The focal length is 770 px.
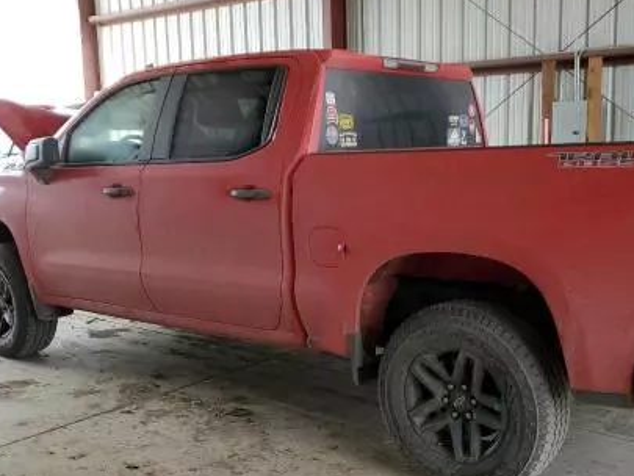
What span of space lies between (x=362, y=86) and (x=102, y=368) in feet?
8.75

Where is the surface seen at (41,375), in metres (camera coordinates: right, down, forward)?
(-1.76, 0.89, 5.07)

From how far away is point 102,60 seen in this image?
50.1ft

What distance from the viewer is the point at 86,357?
18.0ft

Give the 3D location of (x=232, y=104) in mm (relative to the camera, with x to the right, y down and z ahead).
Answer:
(-405, -647, 3829)

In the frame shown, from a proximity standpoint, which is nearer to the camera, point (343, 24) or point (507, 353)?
point (507, 353)

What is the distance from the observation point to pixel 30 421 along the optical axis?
4.15 meters

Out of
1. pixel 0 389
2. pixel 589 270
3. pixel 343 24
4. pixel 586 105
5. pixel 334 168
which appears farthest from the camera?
pixel 343 24

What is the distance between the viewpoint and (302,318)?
137 inches

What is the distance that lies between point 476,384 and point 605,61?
21.8 ft

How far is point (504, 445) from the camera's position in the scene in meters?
2.87

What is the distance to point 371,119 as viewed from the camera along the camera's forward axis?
3845 millimetres

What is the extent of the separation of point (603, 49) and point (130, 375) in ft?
20.5

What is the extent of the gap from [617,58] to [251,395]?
6113 millimetres

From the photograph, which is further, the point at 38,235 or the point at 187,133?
the point at 38,235

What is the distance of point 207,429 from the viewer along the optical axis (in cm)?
394

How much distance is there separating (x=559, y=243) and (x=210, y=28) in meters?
11.3

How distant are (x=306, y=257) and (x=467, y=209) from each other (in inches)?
34.1

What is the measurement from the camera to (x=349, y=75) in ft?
12.3

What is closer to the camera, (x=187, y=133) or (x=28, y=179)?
(x=187, y=133)

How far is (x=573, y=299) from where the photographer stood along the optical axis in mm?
2596

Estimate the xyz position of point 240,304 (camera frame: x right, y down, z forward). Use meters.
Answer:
(-0.37, 0.32, 3.73)

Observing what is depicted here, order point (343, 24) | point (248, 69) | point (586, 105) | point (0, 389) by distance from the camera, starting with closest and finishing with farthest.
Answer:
point (248, 69) < point (0, 389) < point (586, 105) < point (343, 24)
